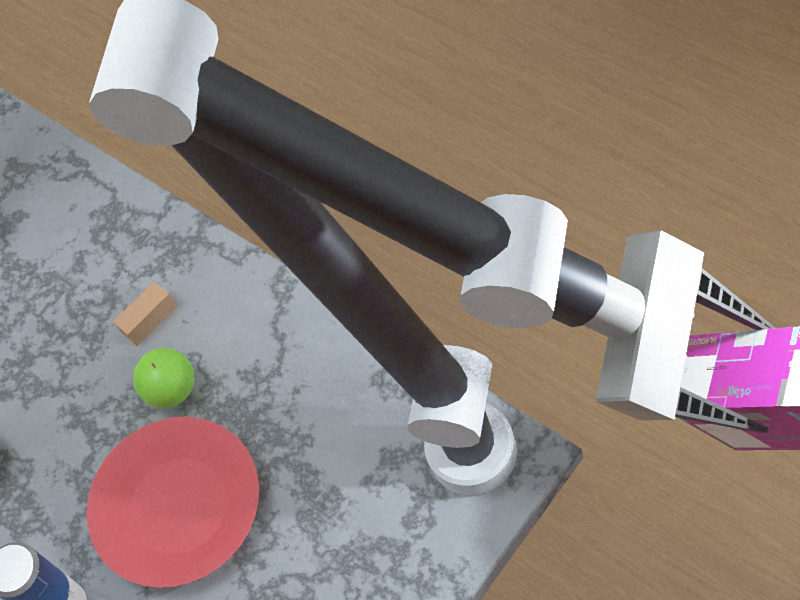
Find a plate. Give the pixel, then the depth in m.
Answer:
(172,502), 1.600 m

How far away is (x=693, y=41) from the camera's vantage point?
9.197 feet

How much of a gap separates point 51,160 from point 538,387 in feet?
3.315

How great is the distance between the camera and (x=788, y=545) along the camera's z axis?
93.15 inches

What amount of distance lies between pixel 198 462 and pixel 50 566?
196mm

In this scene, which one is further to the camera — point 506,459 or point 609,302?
point 506,459

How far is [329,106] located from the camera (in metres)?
2.888

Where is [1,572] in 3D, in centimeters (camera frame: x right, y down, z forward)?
(-36.9, 25.3, 145.7)

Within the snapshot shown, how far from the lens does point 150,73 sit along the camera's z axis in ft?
3.218

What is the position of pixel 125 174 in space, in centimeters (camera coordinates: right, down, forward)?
(-31.4, -14.4, 180.2)

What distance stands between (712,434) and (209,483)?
530 mm

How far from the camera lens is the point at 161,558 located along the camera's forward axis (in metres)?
1.572

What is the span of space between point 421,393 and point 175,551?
359mm

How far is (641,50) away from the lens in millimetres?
2816

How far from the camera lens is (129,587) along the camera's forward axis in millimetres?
1572

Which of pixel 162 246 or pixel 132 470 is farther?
pixel 162 246

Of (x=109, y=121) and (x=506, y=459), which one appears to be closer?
(x=109, y=121)

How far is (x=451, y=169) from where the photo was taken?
277.8cm
